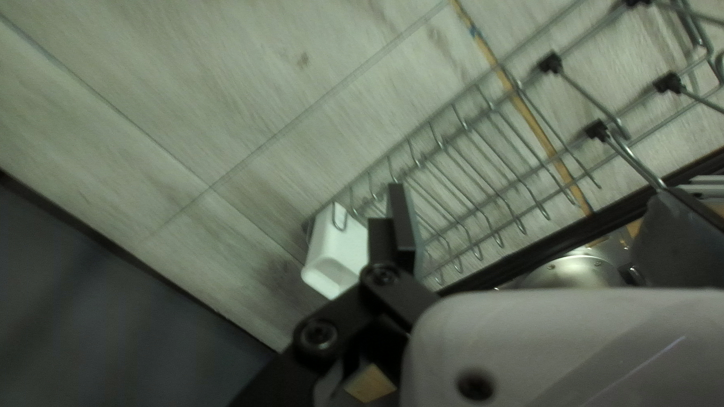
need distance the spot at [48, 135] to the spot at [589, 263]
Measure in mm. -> ~624 millimeters
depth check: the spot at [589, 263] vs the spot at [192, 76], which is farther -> the spot at [589, 263]
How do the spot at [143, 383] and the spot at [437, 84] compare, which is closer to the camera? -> the spot at [437, 84]
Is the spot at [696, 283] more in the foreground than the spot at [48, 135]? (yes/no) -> yes
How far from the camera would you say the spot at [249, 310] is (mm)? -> ~575 millimeters
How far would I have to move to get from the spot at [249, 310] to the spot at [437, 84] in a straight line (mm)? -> ~399 millimeters
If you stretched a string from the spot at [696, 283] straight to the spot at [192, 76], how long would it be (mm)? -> ~393 millimeters
